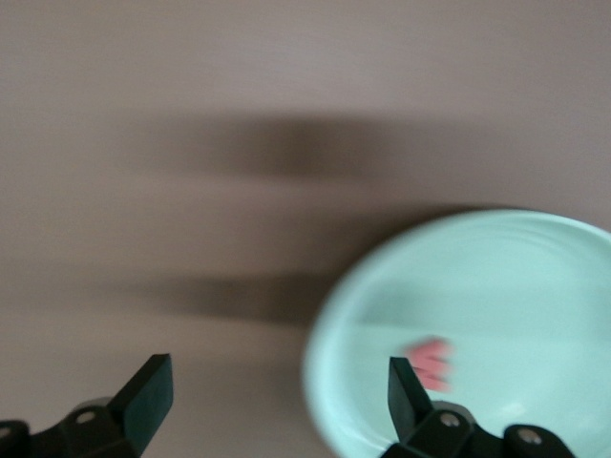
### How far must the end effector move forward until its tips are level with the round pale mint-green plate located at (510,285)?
About 5.1 centimeters.

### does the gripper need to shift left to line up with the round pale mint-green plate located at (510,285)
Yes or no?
No.

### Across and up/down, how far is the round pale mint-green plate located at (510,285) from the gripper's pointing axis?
12.9 centimeters to the right; 2.2 centimeters up.

